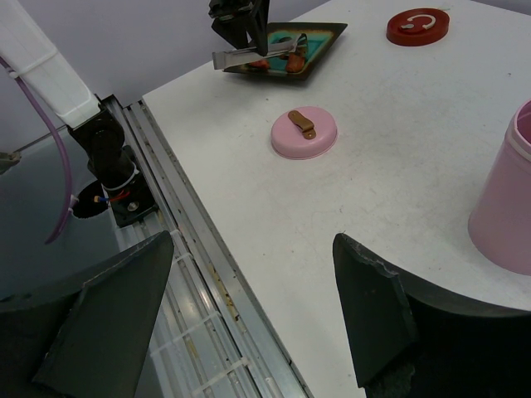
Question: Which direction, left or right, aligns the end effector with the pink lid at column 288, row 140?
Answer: right

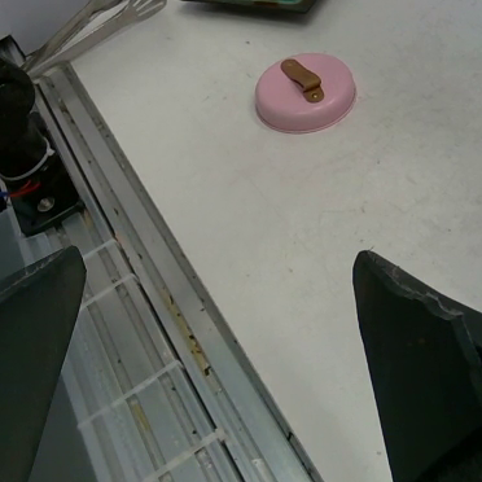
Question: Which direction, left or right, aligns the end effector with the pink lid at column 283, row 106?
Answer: right

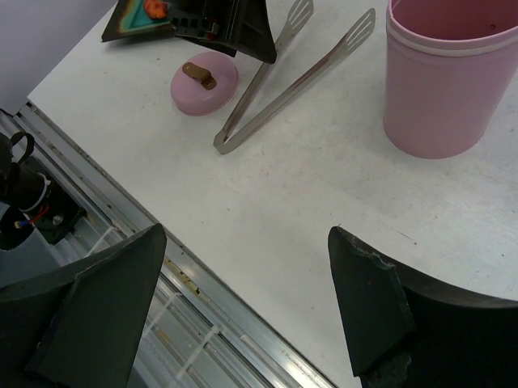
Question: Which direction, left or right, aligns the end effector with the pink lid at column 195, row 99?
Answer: left

